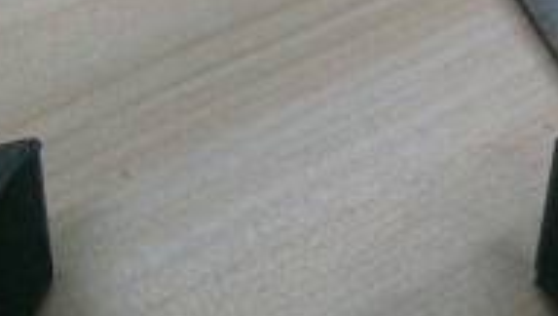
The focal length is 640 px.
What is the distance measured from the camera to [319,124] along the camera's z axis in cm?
14.0

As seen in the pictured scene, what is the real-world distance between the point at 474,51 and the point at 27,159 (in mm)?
106

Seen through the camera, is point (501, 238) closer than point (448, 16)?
Yes

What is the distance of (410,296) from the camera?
0.13 metres

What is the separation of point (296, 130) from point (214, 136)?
0.02 meters

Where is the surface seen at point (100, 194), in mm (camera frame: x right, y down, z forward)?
(-37, 7, 130)

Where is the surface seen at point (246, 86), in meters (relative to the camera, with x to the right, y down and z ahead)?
(-0.007, -0.016, 0.143)

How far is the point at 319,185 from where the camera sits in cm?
13.4

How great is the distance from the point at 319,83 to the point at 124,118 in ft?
0.15

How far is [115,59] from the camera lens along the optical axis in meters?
0.14

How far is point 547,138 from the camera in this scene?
143 millimetres

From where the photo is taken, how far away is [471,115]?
14.4cm

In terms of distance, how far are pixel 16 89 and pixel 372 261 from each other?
0.09 m

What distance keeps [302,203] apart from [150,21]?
57 millimetres

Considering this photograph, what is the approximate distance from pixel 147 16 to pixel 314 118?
47mm

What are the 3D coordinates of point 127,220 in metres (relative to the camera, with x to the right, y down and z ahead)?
(-0.031, 0.013, 0.128)

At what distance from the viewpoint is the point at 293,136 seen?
0.14 meters

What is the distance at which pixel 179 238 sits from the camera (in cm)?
12.7

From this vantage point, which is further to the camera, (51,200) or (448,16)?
(448,16)

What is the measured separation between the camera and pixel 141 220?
5.04 inches

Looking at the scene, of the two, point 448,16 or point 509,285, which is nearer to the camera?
point 509,285
